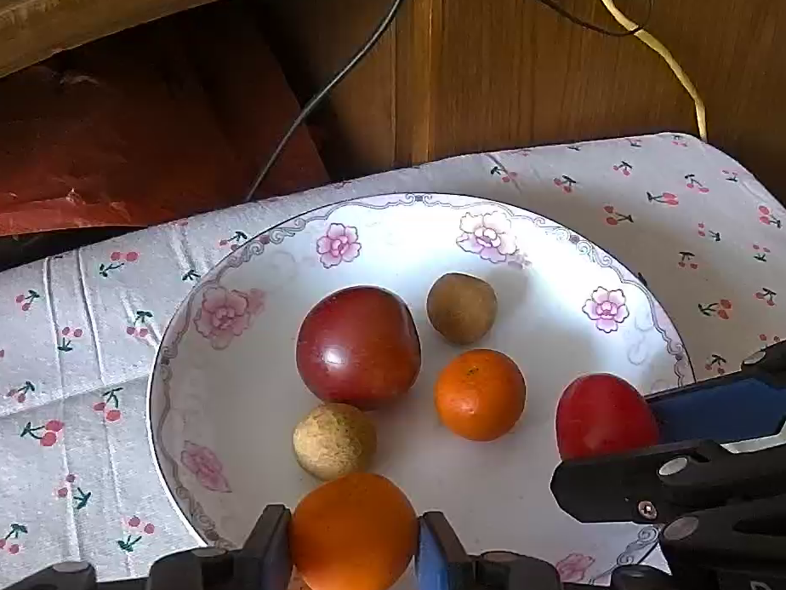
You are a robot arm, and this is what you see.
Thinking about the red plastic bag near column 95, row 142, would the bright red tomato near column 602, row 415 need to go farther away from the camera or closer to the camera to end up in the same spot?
Farther
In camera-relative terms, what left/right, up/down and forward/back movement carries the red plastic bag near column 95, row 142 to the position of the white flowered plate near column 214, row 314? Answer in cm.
7.9 centimeters right, 9.5 centimeters down, 5.4 centimeters back
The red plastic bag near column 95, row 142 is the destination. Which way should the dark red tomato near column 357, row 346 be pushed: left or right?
Left
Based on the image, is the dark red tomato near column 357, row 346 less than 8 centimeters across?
Yes
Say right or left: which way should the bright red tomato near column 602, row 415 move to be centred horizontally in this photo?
Left
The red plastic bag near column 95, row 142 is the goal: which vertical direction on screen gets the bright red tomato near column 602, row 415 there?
Up
